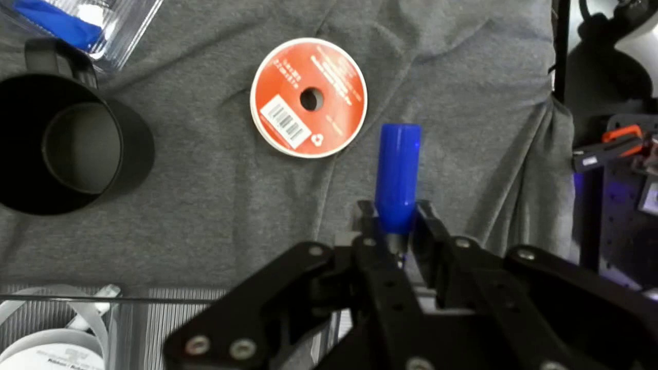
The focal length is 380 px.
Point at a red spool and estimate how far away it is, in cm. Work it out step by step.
Location: (334, 77)
Edge pixels: (308, 38), (308, 158)
Size in pixels = 158 - 38 = 120 px
True size: about 10.1 cm
Distance from the camera = focal length * true size / size in pixels = 380 * 10.1 / 120 = 32.0 cm
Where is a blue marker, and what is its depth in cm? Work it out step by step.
Location: (399, 174)
Edge pixels: (375, 192), (415, 196)
Size in pixels = sqrt((415 - 375)^2 + (196 - 192)^2) = 40 px
True size: about 1.7 cm
Distance from the camera = focal length * true size / size in pixels = 380 * 1.7 / 40 = 16.1 cm
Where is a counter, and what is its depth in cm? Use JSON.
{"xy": [205, 216], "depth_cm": 33.3}
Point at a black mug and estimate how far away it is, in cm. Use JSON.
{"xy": [136, 148], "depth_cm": 26.4}
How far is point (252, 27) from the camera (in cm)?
32.6
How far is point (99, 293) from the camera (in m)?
0.310
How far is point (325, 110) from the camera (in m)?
0.325
